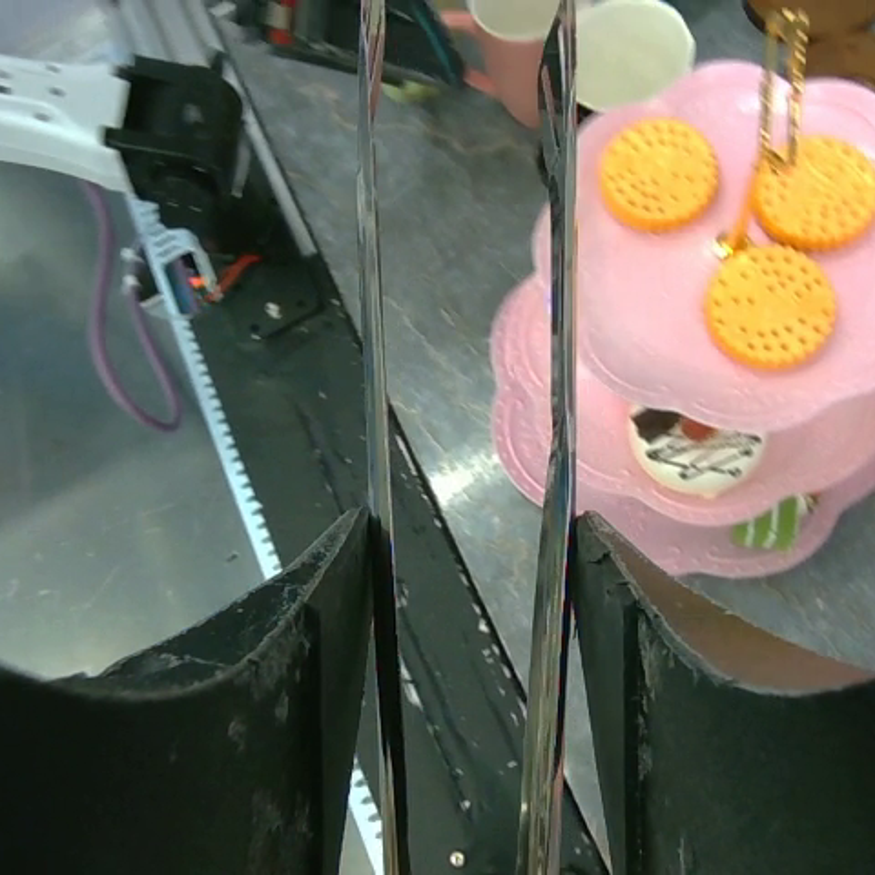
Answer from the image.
**Question:** gripper close to the round orange biscuit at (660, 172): should it move right or left to line up?
a) left
b) right
**Answer:** b) right

**Question:** Toward the round orange biscuit in the image: is the pink tray at (644, 341) moved up or down?
a) down
b) up
**Answer:** b) up

**Question:** Hey, the gripper's getting a bit close to the pink tray at (644, 341) — which way should it scoot sideways to line up?
a) right
b) left
**Answer:** a) right

